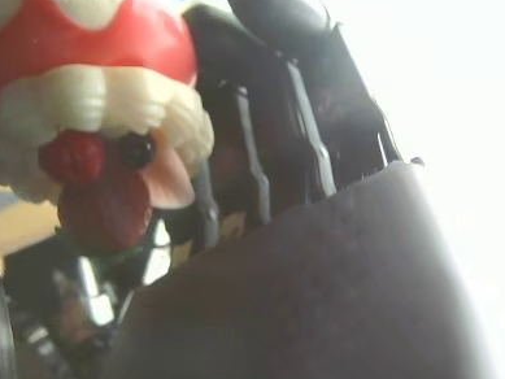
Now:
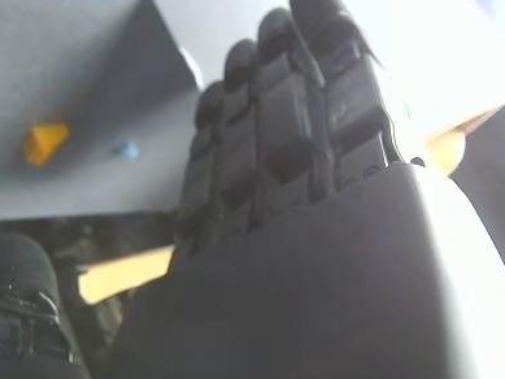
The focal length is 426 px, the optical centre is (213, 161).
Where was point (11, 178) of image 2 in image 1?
out of view
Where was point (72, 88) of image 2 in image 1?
out of view
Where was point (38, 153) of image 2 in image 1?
out of view
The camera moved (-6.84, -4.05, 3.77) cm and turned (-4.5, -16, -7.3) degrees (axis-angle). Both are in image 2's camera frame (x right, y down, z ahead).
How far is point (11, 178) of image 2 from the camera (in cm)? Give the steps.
Same point in image 1: out of view, so can't triangulate
Depth ≈ 43.9 cm
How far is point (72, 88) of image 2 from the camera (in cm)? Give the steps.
Same point in image 1: out of view, so can't triangulate
Depth ≈ 34.4 cm
